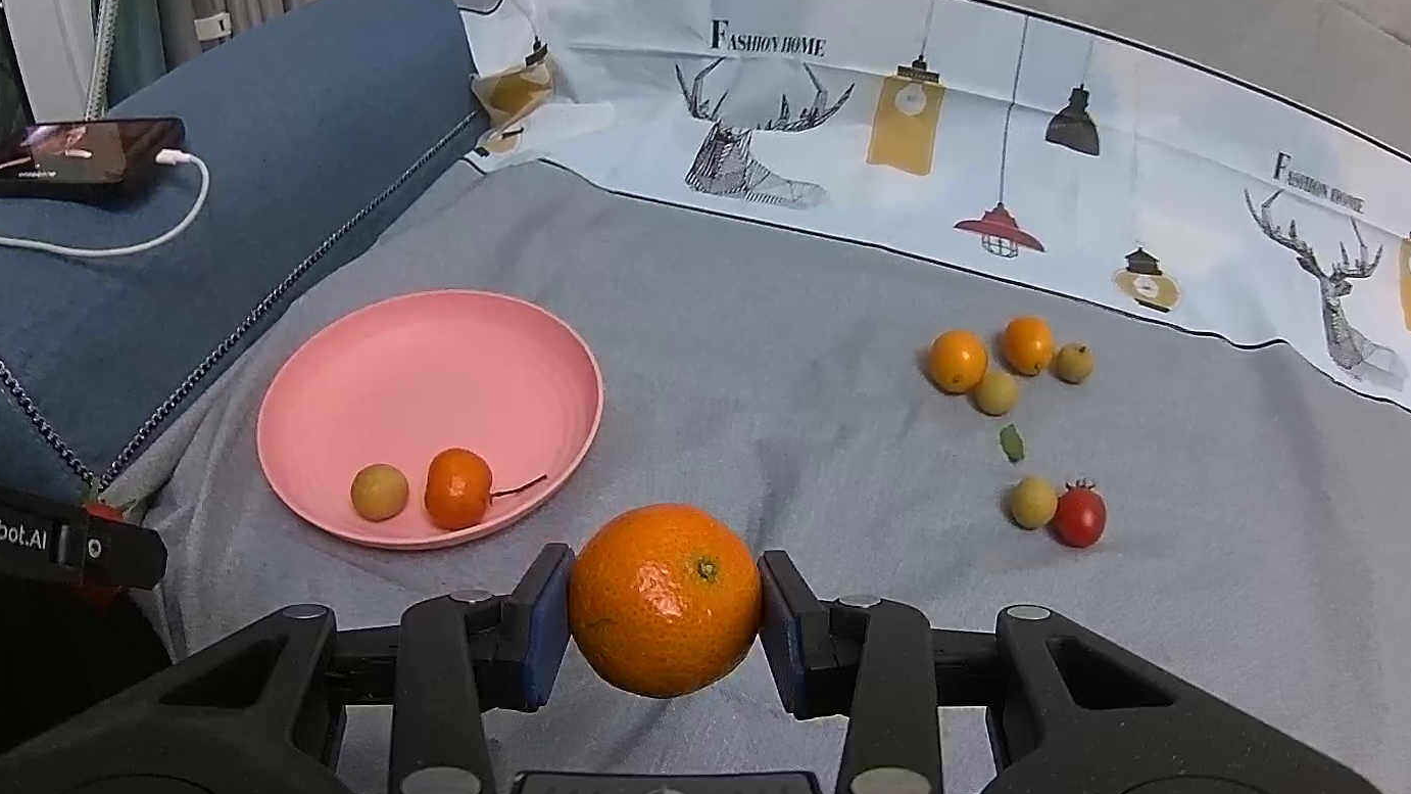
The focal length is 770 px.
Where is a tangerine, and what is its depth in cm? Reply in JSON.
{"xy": [666, 585], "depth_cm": 11.9}
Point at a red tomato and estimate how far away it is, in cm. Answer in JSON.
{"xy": [1080, 511], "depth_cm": 36.6}
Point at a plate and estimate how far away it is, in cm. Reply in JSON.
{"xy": [399, 381], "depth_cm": 44.1}
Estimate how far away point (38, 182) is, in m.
0.315
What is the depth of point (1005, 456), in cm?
42.3
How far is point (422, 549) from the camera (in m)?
0.349
